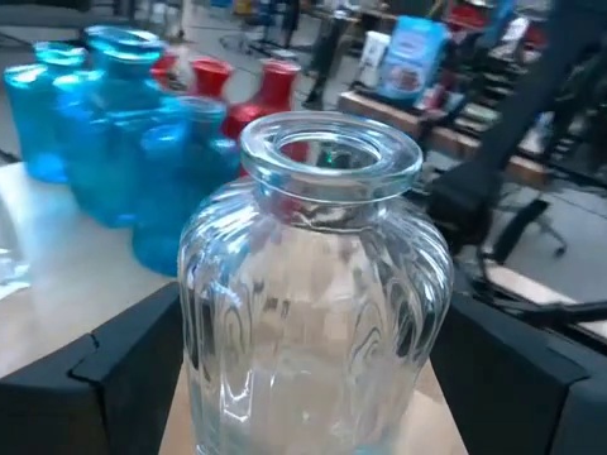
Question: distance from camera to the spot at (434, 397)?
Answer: 0.442 metres

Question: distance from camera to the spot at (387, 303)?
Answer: 0.073 metres

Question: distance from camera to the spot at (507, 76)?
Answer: 2.252 metres

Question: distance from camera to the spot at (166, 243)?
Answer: 0.260 metres

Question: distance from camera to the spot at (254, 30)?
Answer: 5.635 metres

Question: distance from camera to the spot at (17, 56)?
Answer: 2.890 metres

